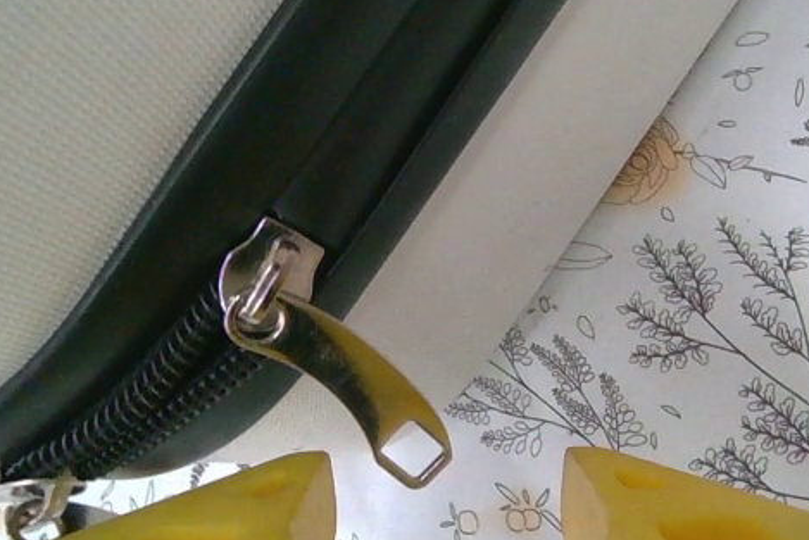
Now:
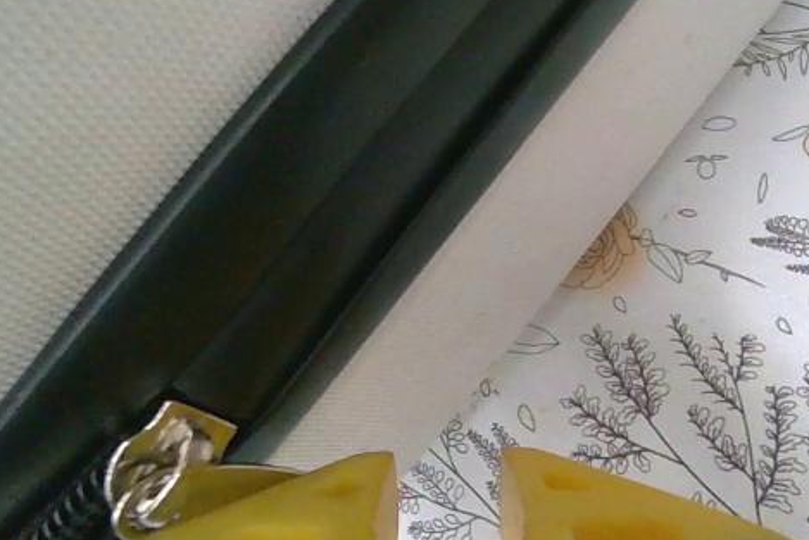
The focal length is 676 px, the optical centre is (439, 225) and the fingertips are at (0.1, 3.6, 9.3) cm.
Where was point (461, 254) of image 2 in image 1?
[505, 141]
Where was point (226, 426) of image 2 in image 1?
[315, 248]
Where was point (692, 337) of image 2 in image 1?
[740, 236]
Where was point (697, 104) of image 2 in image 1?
[724, 10]
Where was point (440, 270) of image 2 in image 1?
[491, 149]
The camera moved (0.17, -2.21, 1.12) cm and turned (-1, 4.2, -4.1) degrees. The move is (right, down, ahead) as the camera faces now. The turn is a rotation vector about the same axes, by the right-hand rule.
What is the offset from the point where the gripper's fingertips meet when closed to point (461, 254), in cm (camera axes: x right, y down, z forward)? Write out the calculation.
In image 1: (505, 141)
Lens distortion: small
Corrected for the turn = (505, 141) rotated by (1, -4.2, 4.1) degrees = (462, 133)
Parallax in y = 133 − 254 = -121 px
Pixels from centre = 133 − 225 = -92 px
Depth = (focal length × move down − pixels from centre × move ahead) ÷ parallax = (676 × (-2.21) − (-92) × 1.12) ÷ (-121) = (-1493.96 − (-103.04)) ÷ (-121) = -1390.92 ÷ (-121) = 11.5 cm
Right of the camera = (x − centre x) × depth ÷ focal length = (461 − 439) × 11.5 ÷ 676 = 0.4 cm
Down from the camera = (y − centre y) × depth ÷ focal length = (254 − 225) × 11.5 ÷ 676 = 0.5 cm
From the fingertips = (right, down, depth) − fingertips = (0.4, 0.5, 11.5) − (0.1, 3.6, 9.3) = (0.3, -3.1, 2.2) cm
If I closed now, would that point be between the fingertips? no
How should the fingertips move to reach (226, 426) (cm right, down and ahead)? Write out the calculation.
In image 1: (315, 248)
Lens distortion: small
Corrected for the turn = (315, 248) rotated by (1, -4.2, 4.1) degrees = (262, 226)
Parallax in y = 226 − 426 = -200 px
Pixels from centre = 226 − 225 = 1 px
Depth = (focal length × move down − pixels from centre × move ahead) ÷ parallax = (676 × (-2.21) − 1 × 1.12) ÷ (-200) = (-1493.96 − 1.12) ÷ (-200) = -1495.08 ÷ (-200) = 7.5 cm
Right of the camera = (x − centre x) × depth ÷ focal length = (226 − 439) × 7.5 ÷ 676 = -2.4 cm
Down from the camera = (y − centre y) × depth ÷ focal length = (426 − 225) × 7.5 ÷ 676 = 2.2 cm
From the fingertips = (right, down, depth) − fingertips = (-2.4, 2.2, 7.5) − (0.1, 3.6, 9.3) = (-2.5, -1.4, -1.8) cm
If I closed now, would that point be between the fingertips? no
